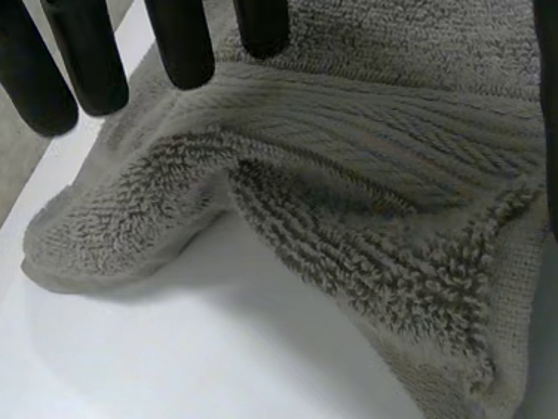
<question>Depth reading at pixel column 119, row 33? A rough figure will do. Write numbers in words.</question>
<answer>sixty centimetres</answer>
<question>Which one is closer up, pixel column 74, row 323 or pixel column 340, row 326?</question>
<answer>pixel column 340, row 326</answer>
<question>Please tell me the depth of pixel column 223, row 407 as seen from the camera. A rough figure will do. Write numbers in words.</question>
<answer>nineteen centimetres</answer>
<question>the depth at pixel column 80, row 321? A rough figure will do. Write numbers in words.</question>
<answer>thirty centimetres</answer>
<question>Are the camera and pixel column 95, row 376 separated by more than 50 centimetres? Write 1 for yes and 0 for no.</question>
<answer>0</answer>
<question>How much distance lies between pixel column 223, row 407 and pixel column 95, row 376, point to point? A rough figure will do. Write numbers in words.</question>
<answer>ten centimetres</answer>
